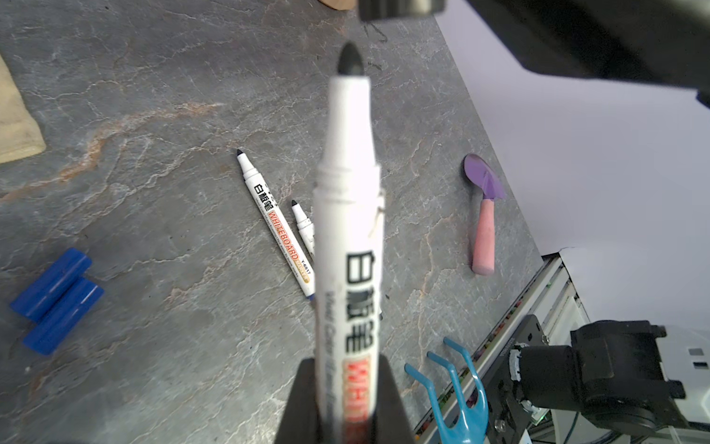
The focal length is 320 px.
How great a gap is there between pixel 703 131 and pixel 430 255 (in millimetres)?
457

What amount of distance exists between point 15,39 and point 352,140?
0.252 metres

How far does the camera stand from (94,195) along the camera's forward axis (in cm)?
18.0

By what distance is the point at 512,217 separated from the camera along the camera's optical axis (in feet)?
1.839

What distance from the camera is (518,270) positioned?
51.7 cm

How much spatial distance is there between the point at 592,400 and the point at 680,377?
0.069 metres

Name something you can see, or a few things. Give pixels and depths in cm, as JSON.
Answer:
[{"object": "held pen", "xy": [348, 221], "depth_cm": 5.4}]

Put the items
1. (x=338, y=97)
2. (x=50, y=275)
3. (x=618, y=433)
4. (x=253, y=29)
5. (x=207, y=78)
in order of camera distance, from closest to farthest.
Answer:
(x=338, y=97), (x=50, y=275), (x=207, y=78), (x=253, y=29), (x=618, y=433)

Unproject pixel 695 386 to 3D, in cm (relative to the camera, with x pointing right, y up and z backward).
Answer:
(27.8, -12.5, -28.8)

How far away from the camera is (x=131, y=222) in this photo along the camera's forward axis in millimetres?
189

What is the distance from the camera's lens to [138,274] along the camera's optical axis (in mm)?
186

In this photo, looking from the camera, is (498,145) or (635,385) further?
(498,145)

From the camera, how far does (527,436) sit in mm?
400

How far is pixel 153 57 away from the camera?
22.3 centimetres

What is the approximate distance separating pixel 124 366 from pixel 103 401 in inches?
0.63

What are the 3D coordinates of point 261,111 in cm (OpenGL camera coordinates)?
(-8.4, 9.3, -27.5)

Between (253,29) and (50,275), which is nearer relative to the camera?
(50,275)

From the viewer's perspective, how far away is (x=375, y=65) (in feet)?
1.376
